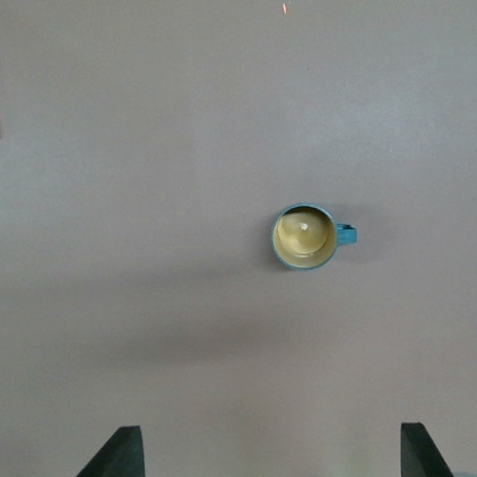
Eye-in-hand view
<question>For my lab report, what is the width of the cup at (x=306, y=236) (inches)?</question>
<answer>Close to 3.7 in.</answer>
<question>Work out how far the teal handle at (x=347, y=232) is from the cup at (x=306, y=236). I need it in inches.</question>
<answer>Looks like 2.3 in.</answer>
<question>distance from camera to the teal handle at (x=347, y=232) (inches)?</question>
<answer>23.6 in, roughly.</answer>
